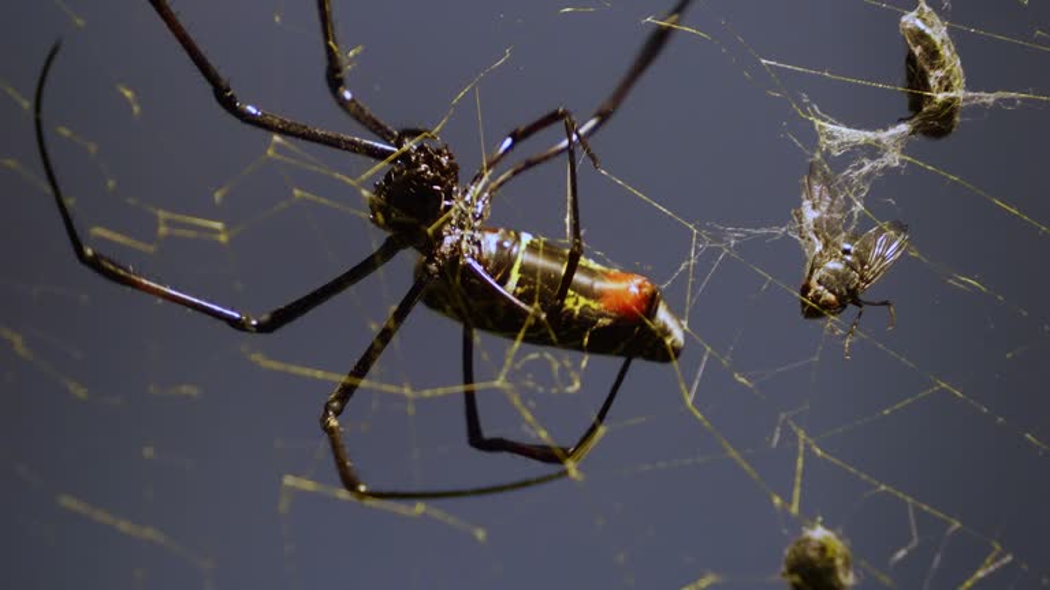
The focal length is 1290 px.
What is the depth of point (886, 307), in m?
0.140
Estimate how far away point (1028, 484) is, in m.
0.150
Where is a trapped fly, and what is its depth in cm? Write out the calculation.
Position in the image: (841, 251)
Endpoints: (818, 157), (848, 357)
Size in the image = sqrt((848 - 818)^2 + (357 - 157)^2) = 202 px
Actual size ≈ 1.8 cm
Depth = focal length * actual size / size in the image = 1290 * 1.8 / 202 = 11.5 cm
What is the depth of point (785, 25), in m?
0.139
